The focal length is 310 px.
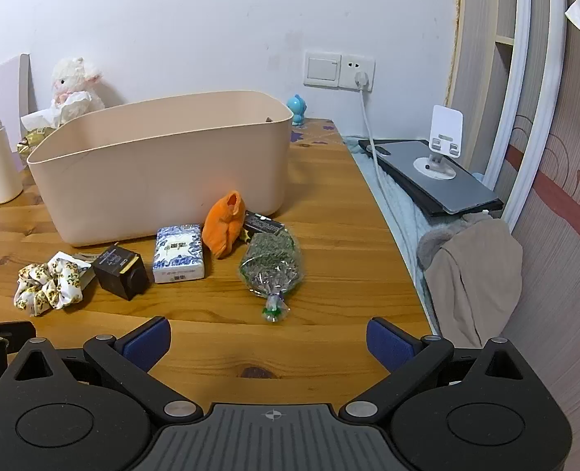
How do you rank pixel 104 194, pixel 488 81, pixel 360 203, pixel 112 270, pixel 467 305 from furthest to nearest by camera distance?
1. pixel 488 81
2. pixel 467 305
3. pixel 360 203
4. pixel 104 194
5. pixel 112 270

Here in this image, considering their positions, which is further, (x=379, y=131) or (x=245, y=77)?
(x=379, y=131)

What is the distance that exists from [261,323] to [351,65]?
662 millimetres

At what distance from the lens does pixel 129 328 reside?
8.64 inches

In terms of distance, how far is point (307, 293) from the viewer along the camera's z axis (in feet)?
0.88

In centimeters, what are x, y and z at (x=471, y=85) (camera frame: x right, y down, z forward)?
(49.2, -40.8, 65.0)

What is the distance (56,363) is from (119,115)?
42.7 cm

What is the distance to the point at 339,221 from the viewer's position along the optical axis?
361 millimetres

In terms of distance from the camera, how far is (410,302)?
0.26m

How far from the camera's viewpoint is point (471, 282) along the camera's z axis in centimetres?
43.8

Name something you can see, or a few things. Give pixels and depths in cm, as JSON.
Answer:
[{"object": "beige plastic bin", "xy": [160, 174], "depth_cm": 26.5}, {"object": "draped cloth", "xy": [476, 272], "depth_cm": 44.1}, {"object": "dark brown box", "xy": [121, 272], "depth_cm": 22.8}, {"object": "dark slab", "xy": [456, 194], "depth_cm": 53.9}, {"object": "floral scrunchie", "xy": [49, 285], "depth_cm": 21.5}, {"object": "blue-and-white packet", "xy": [178, 252], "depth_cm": 26.8}]

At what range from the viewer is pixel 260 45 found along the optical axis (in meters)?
0.62

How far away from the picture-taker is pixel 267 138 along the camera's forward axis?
0.934 ft

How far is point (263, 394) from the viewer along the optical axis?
18.8 cm

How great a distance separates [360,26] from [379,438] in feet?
2.57

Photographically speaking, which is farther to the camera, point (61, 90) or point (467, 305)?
point (61, 90)

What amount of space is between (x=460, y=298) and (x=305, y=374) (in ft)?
1.15

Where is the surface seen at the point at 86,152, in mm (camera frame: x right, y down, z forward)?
(-181, -76, 224)
